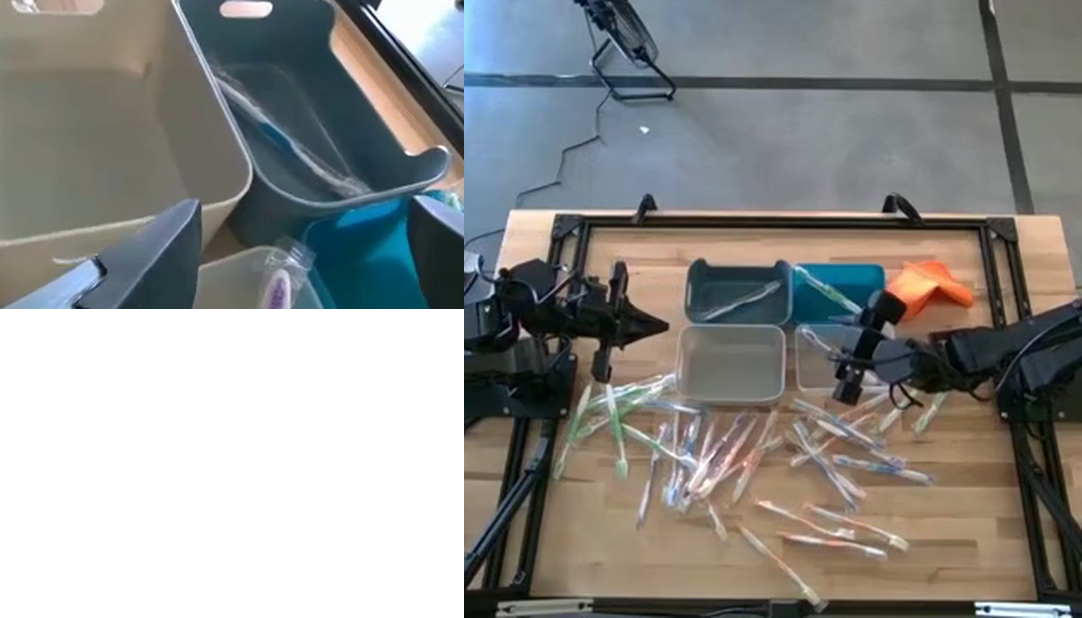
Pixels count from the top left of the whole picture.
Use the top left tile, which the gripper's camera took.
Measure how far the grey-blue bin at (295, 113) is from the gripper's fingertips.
About 29.3 centimetres
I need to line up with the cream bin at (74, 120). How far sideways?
Left by 14.5 centimetres
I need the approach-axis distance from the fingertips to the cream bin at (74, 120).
About 20.9 centimetres
